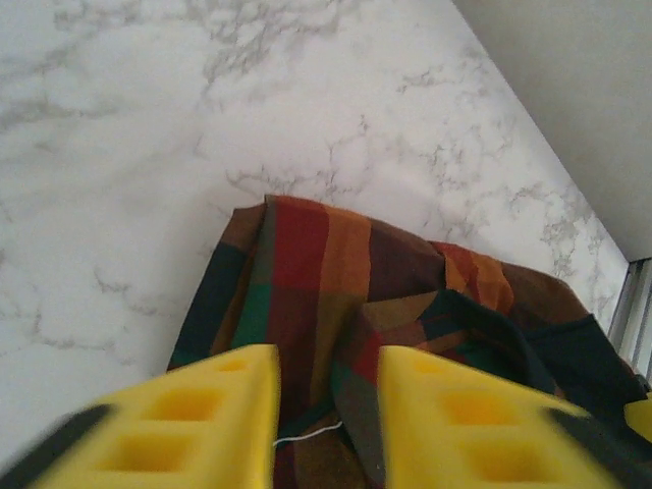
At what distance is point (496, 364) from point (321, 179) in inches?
7.15

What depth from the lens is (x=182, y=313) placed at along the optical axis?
22.6cm

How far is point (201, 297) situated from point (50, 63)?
164mm

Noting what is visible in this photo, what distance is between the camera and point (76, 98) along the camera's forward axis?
9.07 inches

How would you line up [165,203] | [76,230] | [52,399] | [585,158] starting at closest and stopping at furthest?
[52,399] → [76,230] → [165,203] → [585,158]

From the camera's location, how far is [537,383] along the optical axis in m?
0.250

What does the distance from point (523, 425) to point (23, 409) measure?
21.0 centimetres

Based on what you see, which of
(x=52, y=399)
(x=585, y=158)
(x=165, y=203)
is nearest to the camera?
(x=52, y=399)

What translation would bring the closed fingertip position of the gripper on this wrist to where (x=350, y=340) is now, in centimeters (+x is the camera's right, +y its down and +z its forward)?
(1.3, 2.3, 12.1)

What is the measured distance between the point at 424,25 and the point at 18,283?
1.483ft

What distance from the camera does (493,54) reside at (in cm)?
54.7

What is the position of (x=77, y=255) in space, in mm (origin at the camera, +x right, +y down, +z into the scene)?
(-129, 7, 208)

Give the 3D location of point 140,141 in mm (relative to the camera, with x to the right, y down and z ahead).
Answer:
(-113, -62, 242)

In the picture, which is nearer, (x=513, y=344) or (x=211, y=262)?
(x=211, y=262)

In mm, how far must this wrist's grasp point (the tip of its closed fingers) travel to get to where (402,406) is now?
31

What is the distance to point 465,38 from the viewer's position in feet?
1.600

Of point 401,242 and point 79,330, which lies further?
point 401,242

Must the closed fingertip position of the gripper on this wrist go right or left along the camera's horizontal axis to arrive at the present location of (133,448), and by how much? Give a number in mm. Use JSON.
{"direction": "left", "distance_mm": 28}

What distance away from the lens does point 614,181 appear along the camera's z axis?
53.9 centimetres

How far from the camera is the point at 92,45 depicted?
24.4cm

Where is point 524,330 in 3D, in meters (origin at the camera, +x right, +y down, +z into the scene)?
(0.164, 0.072, 0.325)

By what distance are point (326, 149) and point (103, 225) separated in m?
0.171

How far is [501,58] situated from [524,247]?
0.288 meters

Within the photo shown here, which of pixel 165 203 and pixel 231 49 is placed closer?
pixel 165 203

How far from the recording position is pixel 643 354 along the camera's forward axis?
1.593ft

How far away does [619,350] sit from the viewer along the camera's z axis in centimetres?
46.1

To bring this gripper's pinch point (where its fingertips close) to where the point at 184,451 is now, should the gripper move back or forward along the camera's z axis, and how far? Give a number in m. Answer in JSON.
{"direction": "back", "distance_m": 0.037}
